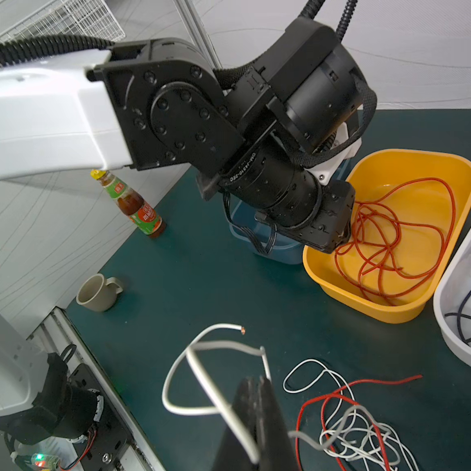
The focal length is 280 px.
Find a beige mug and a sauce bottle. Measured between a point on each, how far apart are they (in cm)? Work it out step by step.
Beige mug: at (98, 294), depth ≈ 55.1 cm
Sauce bottle: at (130, 202), depth ≈ 59.7 cm
Difference in the image plane ≈ 18.4 cm
Depth difference = 59.7 - 55.1 = 4.6 cm
Distance = sqrt(difference in the image plane^2 + depth difference^2) = sqrt(18.4^2 + 4.6^2) = 19.0 cm
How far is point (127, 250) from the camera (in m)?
0.687
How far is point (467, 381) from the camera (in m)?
0.296
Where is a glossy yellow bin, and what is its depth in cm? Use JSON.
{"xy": [420, 203], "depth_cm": 44.0}
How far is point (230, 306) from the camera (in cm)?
47.0
